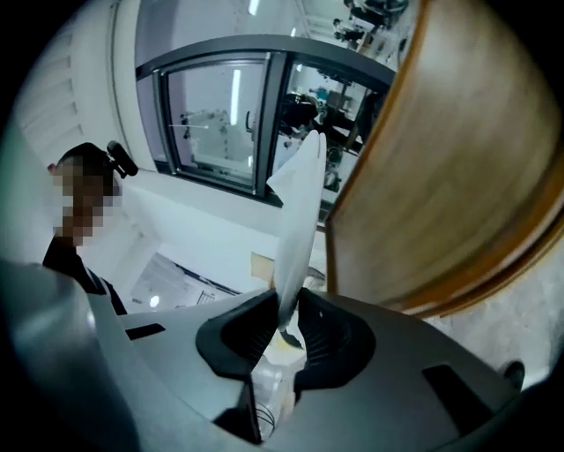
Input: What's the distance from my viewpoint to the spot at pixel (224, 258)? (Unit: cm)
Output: 126.2
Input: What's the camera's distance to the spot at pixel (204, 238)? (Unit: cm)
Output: 106.1
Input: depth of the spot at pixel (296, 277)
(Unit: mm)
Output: 98
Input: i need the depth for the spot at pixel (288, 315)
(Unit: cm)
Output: 9.8
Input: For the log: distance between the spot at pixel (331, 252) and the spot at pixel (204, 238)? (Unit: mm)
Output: 1110
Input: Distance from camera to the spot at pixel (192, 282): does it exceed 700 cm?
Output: no
